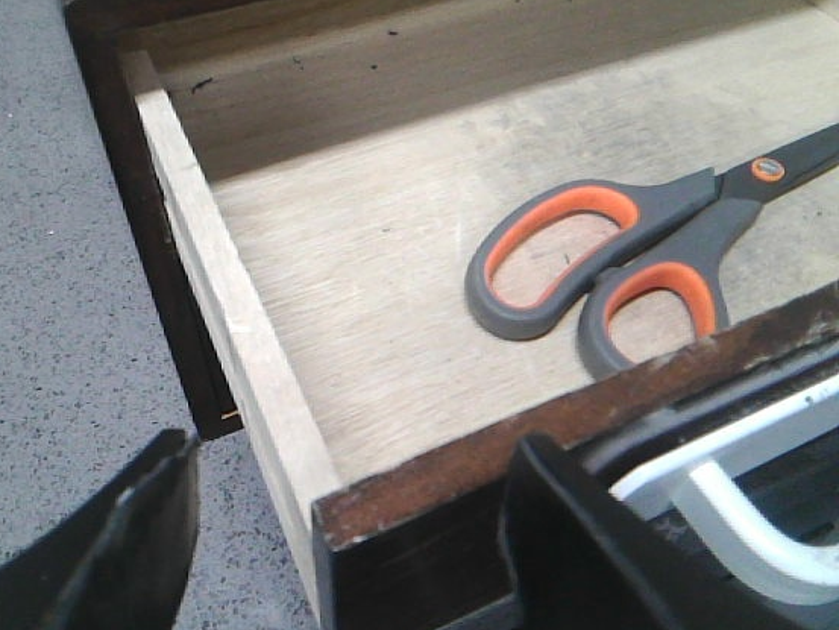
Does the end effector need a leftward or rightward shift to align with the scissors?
right
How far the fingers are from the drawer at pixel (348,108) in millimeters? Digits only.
214
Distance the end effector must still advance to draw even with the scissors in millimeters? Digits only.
145
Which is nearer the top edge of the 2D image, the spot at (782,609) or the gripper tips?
the gripper tips
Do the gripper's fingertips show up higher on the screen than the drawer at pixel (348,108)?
no
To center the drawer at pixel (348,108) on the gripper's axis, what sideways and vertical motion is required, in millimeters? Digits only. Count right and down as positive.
(1, -27)
